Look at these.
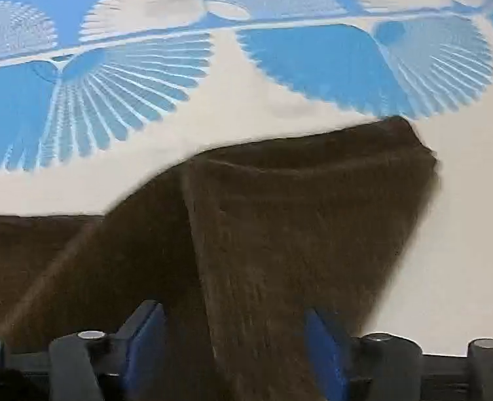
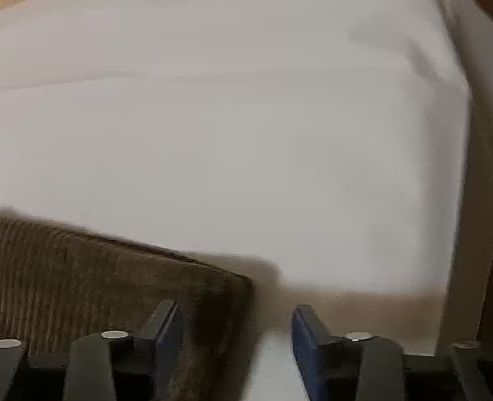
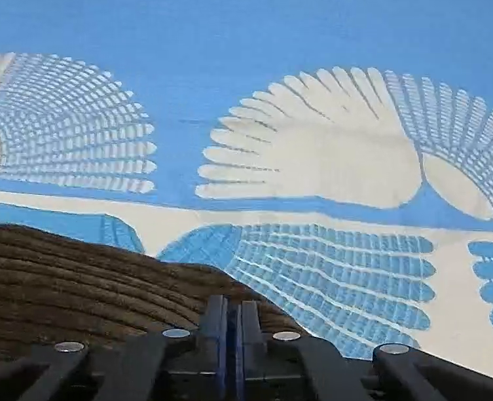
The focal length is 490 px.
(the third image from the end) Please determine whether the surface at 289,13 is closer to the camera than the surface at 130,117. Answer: No
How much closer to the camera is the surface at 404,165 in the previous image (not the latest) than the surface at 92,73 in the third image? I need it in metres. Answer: 0.15m
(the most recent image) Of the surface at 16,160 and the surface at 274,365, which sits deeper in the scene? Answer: The surface at 16,160
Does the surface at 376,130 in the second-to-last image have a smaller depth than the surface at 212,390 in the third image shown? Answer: No
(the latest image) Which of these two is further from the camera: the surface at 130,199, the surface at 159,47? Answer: The surface at 159,47
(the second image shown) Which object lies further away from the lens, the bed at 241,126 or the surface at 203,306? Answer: The bed at 241,126
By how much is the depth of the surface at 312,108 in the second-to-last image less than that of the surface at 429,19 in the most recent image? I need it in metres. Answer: 0.22m
